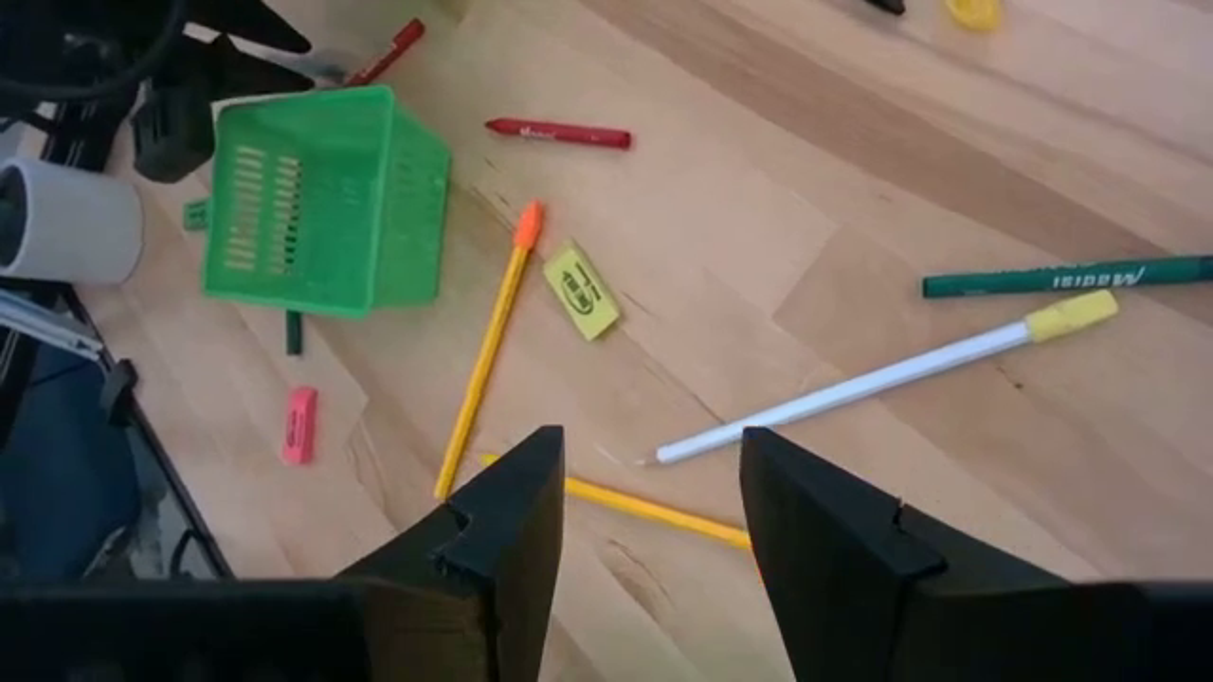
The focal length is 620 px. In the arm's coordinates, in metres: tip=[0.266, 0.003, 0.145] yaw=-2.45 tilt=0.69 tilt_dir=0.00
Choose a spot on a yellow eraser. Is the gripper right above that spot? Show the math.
Yellow eraser: pixel (579, 287)
Spot straight below the gripper: (838, 413)
Gap right in the image ~ -0.116 m
Gap up in the image ~ 0.057 m
Image right, in the arm's axes = (cos(yaw), sin(yaw)) = (cos(-2.45), sin(-2.45)) = (-0.770, -0.638)
Image up, in the arm's axes = (-sin(yaw), cos(yaw)) = (0.638, -0.770)
Move = gap right * image right + gap up * image up = -0.116 * (-0.770, -0.638) + 0.057 * (0.638, -0.770) = (0.126, 0.030) m
Goal = tip + move = (0.266, 0.003) + (0.126, 0.030) = (0.392, 0.033) m
Length of the move = sqrt(0.126**2 + 0.030**2) = 0.130 m
Lined up (within 0.02 m)? 0.130 >= 0.02, so no
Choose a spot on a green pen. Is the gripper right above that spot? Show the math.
Green pen: pixel (1181, 268)
Spot straight below the gripper: (838, 413)
Gap right in the image ~ 0.101 m
Gap up in the image ~ 0.047 m
Image right, in the arm's axes = (cos(yaw), sin(yaw)) = (cos(-2.45), sin(-2.45)) = (-0.770, -0.638)
Image up, in the arm's axes = (-sin(yaw), cos(yaw)) = (0.638, -0.770)
Move = gap right * image right + gap up * image up = 0.101 * (-0.770, -0.638) + 0.047 * (0.638, -0.770) = (-0.048, -0.101) m
Goal = tip + move = (0.266, 0.003) + (-0.048, -0.101) = (0.218, -0.098) m
Length of the move = sqrt((-0.048)**2 + (-0.101)**2) = 0.112 m
Lined up (within 0.02 m)? 0.112 >= 0.02, so no
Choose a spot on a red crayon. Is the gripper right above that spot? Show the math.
Red crayon: pixel (524, 129)
Spot straight below the gripper: (838, 413)
Gap right in the image ~ -0.149 m
Gap up in the image ~ 0.142 m
Image right, in the arm's axes = (cos(yaw), sin(yaw)) = (cos(-2.45), sin(-2.45)) = (-0.770, -0.638)
Image up, in the arm's axes = (-sin(yaw), cos(yaw)) = (0.638, -0.770)
Move = gap right * image right + gap up * image up = -0.149 * (-0.770, -0.638) + 0.142 * (0.638, -0.770) = (0.205, -0.014) m
Goal = tip + move = (0.266, 0.003) + (0.205, -0.014) = (0.471, -0.011) m
Length of the move = sqrt(0.205**2 + (-0.014)**2) = 0.205 m
Lined up (within 0.02 m)? 0.205 >= 0.02, so no
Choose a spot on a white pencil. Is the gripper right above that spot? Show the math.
White pencil: pixel (1088, 309)
Spot straight below the gripper: (838, 413)
Gap right in the image ~ 0.078 m
Gap up in the image ~ 0.036 m
Image right, in the arm's axes = (cos(yaw), sin(yaw)) = (cos(-2.45), sin(-2.45)) = (-0.770, -0.638)
Image up, in the arm's axes = (-sin(yaw), cos(yaw)) = (0.638, -0.770)
Move = gap right * image right + gap up * image up = 0.078 * (-0.770, -0.638) + 0.036 * (0.638, -0.770) = (-0.037, -0.077) m
Goal = tip + move = (0.266, 0.003) + (-0.037, -0.077) = (0.229, -0.074) m
Length of the move = sqrt((-0.037)**2 + (-0.077)**2) = 0.085 m
Lined up (within 0.02 m)? 0.085 >= 0.02, so no
